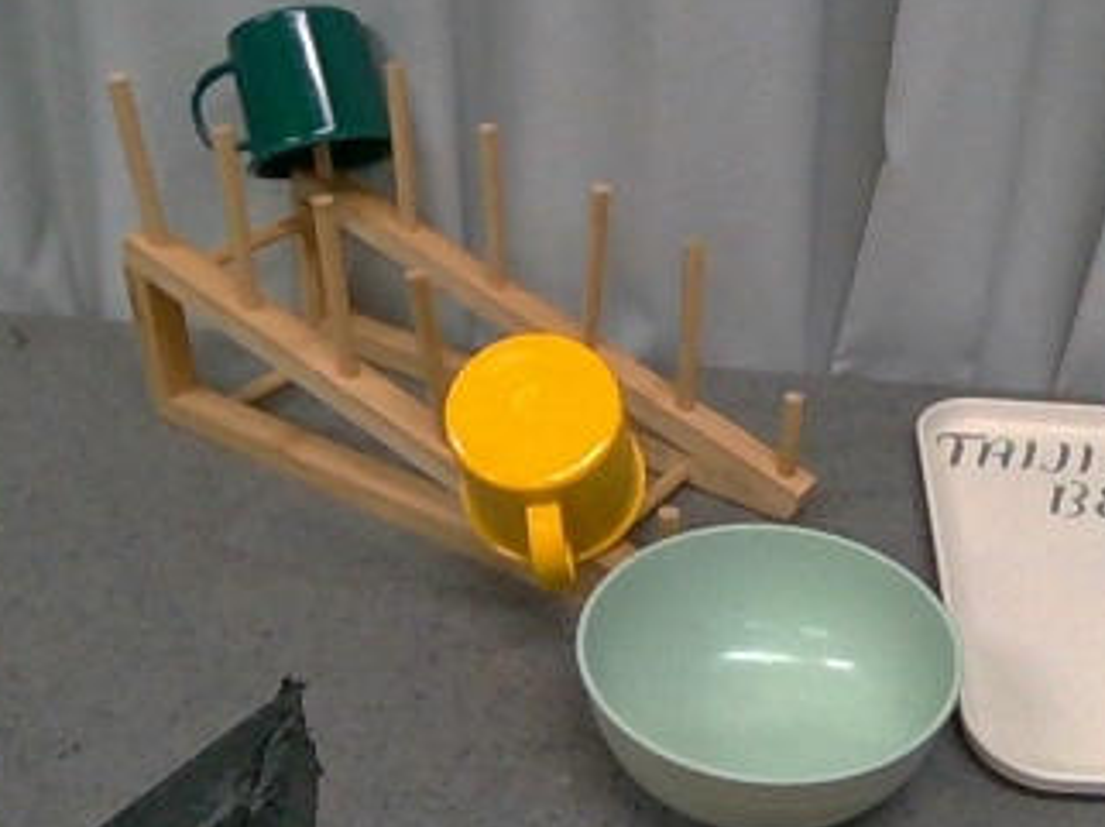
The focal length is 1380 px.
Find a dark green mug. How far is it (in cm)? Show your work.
Pixel: (300, 87)
Endpoints: (277, 12), (297, 172)
Apparent size = √((297 - 277)² + (172 - 12)²) = 161 px
True size ≈ 7.8 cm
Distance from the camera = focal length × true size / apparent size = 1380 × 7.8 / 161 = 66.9 cm
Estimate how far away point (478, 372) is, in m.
0.52
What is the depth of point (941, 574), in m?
0.60
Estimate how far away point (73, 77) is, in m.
0.70
